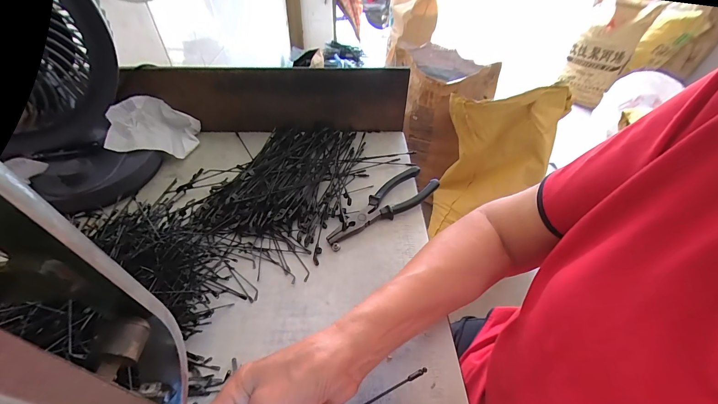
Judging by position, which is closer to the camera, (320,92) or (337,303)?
(337,303)

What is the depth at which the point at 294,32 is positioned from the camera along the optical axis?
2.36 metres

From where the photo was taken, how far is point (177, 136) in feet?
1.65

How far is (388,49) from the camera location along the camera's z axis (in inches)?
68.43

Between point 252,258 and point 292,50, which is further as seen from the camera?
point 292,50

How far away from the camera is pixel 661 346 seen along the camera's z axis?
0.570ft

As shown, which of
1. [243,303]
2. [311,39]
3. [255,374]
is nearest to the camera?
[255,374]

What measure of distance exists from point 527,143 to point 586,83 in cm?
191.2

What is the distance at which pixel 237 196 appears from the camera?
0.41 m

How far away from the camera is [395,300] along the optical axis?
0.25 metres

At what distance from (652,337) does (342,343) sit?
187mm

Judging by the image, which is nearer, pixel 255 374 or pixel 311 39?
pixel 255 374

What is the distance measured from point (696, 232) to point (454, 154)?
1161 millimetres

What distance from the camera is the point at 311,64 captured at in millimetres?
1056

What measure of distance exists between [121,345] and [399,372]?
0.23m

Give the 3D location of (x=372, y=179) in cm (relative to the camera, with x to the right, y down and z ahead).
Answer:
(2.0, -3.5, 47.7)

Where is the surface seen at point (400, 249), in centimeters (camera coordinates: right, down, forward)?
(5.2, 6.0, 38.5)

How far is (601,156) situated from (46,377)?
0.32 m

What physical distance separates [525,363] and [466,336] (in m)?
0.19

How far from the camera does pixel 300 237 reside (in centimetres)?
38.9

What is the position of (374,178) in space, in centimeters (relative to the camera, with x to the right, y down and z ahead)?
(2.5, -3.6, 47.9)

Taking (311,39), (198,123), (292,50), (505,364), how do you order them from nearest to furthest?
(505,364) → (198,123) → (292,50) → (311,39)

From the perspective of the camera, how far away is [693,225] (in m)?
0.17
